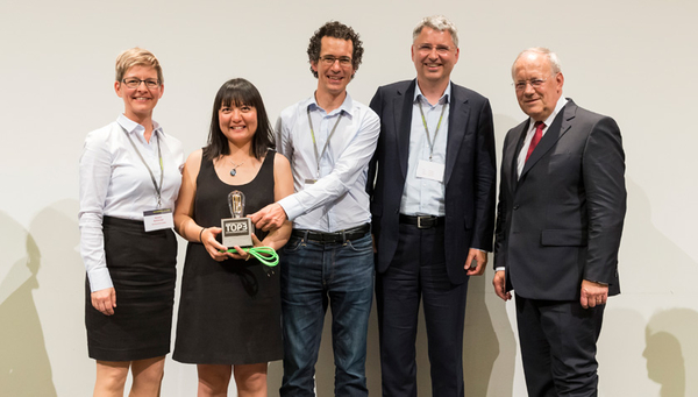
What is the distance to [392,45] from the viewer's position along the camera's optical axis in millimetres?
3055

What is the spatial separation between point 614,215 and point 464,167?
0.68 meters

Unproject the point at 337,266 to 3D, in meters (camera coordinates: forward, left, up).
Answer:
(2.35, 0.05, -0.29)

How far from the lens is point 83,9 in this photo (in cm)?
303

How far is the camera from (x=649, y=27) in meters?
3.01

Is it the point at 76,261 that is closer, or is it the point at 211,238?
the point at 211,238

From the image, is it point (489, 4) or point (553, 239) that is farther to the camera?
point (489, 4)

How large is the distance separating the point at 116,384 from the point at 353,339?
0.98 meters

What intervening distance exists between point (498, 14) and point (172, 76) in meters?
1.83

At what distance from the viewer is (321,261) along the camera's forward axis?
7.70ft

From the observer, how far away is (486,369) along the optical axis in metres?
3.17

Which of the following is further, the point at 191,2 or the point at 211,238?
the point at 191,2

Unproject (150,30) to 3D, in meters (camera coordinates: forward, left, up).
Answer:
(3.04, 1.10, 0.93)

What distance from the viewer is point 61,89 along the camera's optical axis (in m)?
3.05

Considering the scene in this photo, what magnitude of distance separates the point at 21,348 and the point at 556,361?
9.28 feet

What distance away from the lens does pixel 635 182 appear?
3057mm

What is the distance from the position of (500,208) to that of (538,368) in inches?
27.8

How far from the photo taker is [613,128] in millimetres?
2098

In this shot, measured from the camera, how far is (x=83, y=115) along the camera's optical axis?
3.06 m

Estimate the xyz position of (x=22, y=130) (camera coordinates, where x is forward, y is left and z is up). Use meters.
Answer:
(3.04, 1.81, 0.37)

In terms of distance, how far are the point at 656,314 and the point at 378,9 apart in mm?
2301
